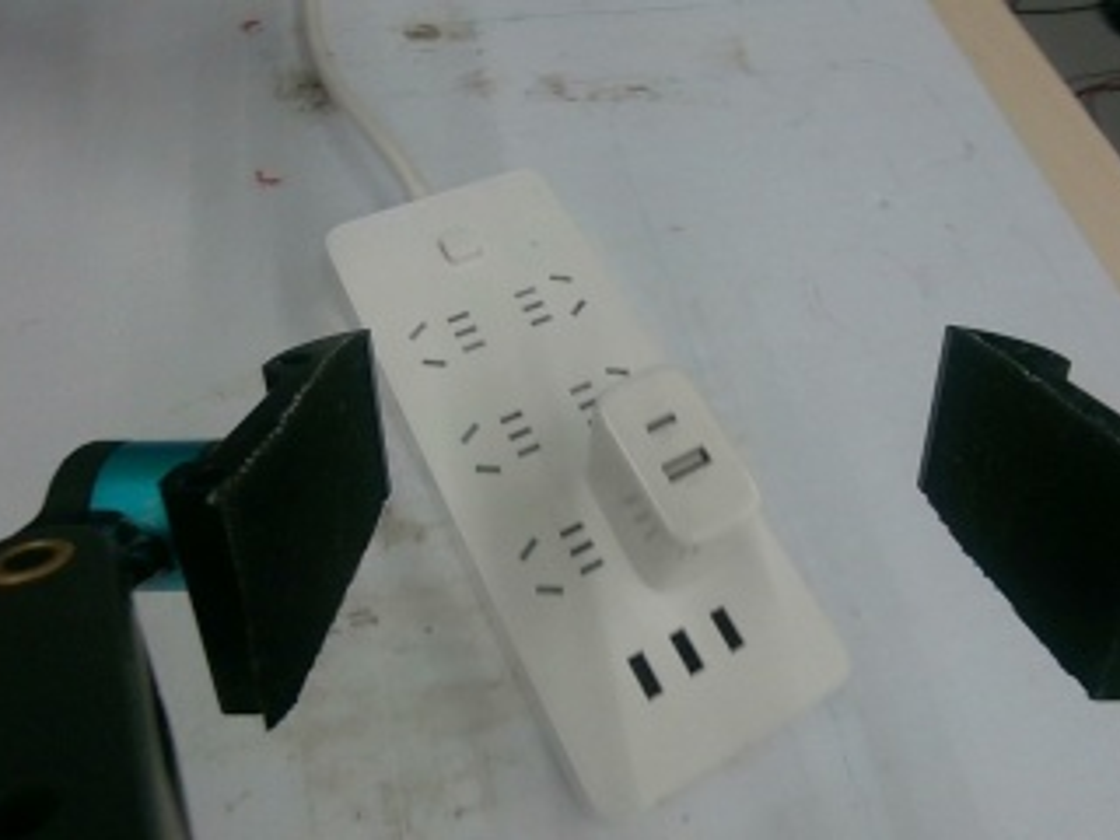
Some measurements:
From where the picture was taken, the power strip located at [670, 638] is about 22 cm away.
